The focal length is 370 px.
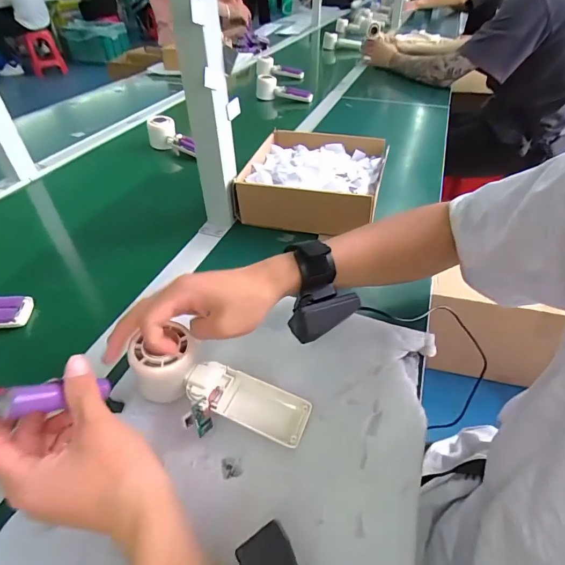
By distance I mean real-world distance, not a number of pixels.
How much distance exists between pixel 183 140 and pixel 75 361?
627 millimetres

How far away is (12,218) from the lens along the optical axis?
2.188 feet

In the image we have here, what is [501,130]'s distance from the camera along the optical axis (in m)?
1.26

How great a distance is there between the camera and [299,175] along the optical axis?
0.54m

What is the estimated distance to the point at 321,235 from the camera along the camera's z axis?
0.54 meters

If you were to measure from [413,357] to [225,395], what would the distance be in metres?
0.19

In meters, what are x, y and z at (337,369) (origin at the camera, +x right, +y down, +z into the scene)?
(0.054, 0.085, 0.365)

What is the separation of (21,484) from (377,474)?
24.2 cm

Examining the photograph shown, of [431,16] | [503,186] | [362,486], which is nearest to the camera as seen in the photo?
[362,486]

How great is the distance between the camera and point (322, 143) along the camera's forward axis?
63.7 cm

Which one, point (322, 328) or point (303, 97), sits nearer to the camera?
point (322, 328)

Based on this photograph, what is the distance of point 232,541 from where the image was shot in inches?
10.37

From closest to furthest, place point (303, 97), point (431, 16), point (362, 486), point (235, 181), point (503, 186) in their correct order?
point (362, 486), point (503, 186), point (235, 181), point (303, 97), point (431, 16)

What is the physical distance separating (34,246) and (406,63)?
1.19 m

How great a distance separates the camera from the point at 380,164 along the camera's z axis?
581mm

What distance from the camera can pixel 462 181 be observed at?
1336 millimetres

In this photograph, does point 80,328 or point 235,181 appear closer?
point 235,181

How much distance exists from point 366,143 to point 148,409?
526mm

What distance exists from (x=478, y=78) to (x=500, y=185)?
51.16 inches

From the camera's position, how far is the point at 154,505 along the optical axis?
0.23m

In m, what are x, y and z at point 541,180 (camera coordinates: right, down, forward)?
(0.202, -0.080, 0.283)

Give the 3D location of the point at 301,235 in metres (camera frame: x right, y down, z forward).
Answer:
(0.028, -0.070, 0.543)
